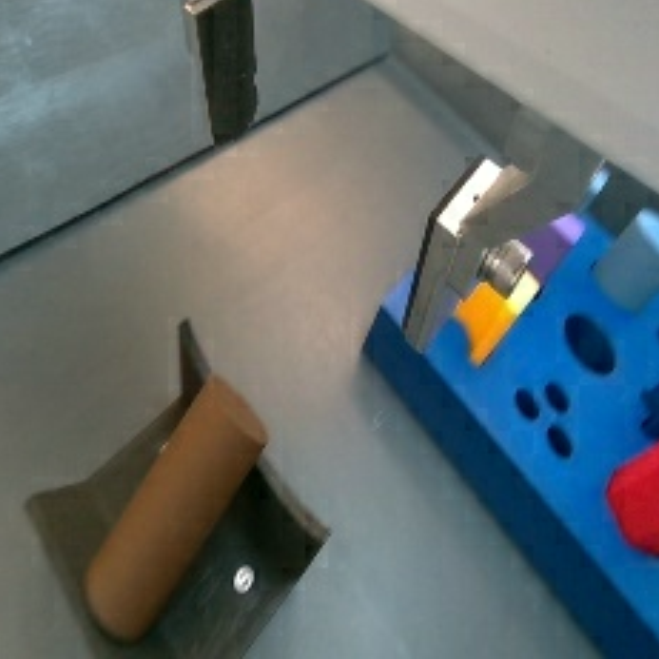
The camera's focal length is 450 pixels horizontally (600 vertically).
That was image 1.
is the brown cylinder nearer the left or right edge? left
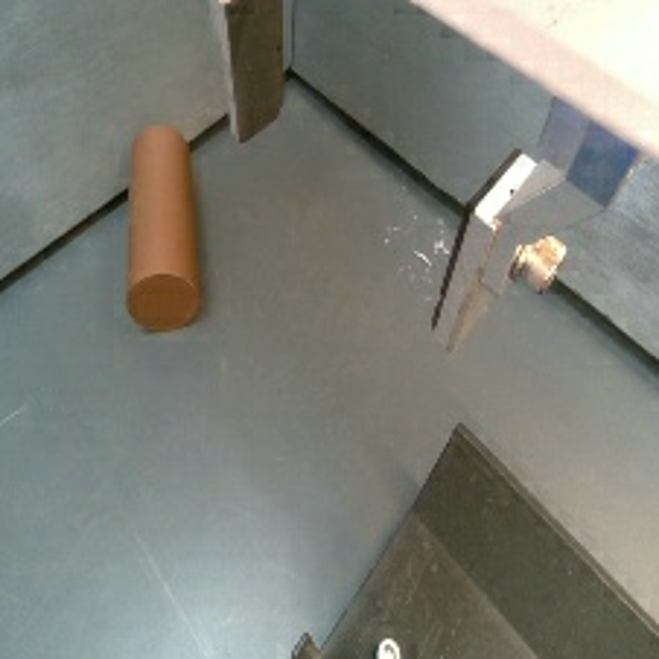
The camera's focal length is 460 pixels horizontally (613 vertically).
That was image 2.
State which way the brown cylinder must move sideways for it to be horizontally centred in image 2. right
